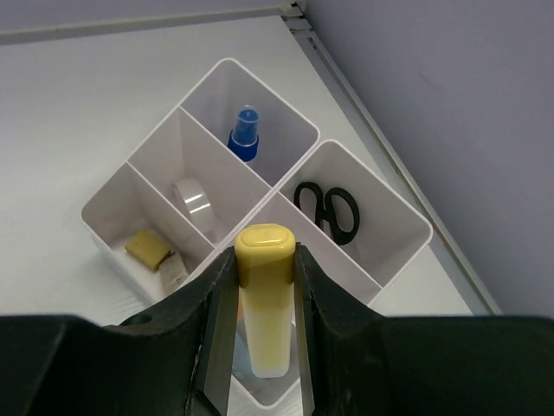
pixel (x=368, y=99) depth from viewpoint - 47.0 cm
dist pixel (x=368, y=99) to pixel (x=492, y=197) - 20.7 cm
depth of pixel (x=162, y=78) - 40.1 cm
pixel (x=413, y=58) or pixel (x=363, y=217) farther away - Pixel (x=413, y=58)
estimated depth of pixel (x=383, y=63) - 42.8 cm
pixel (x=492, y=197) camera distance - 35.5 cm
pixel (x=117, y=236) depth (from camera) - 29.6 cm
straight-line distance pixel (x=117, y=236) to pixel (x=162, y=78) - 20.6 cm
